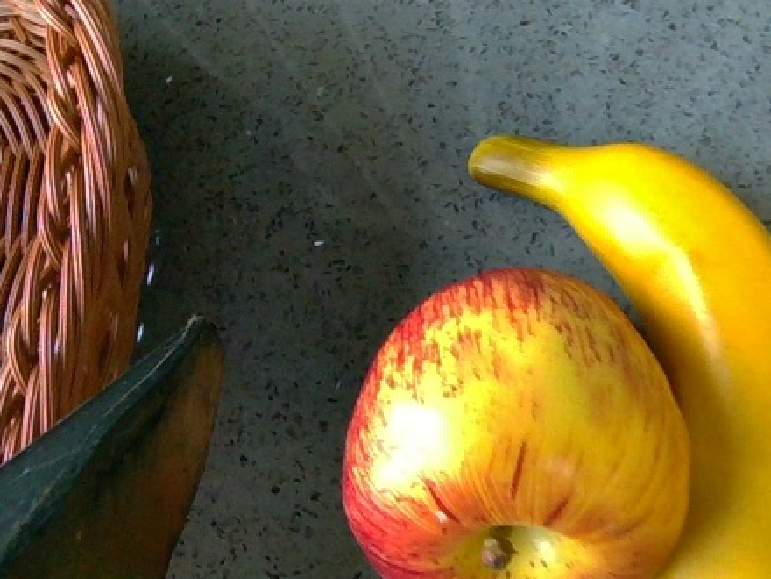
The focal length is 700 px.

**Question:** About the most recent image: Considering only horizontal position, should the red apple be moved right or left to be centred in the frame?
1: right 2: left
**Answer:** 2

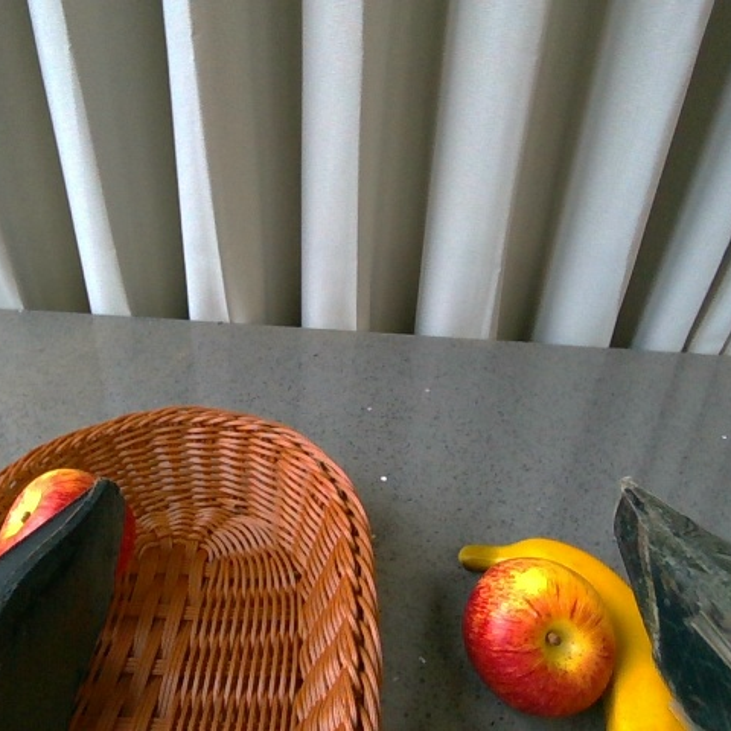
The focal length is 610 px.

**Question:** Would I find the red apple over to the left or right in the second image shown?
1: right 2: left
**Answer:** 1

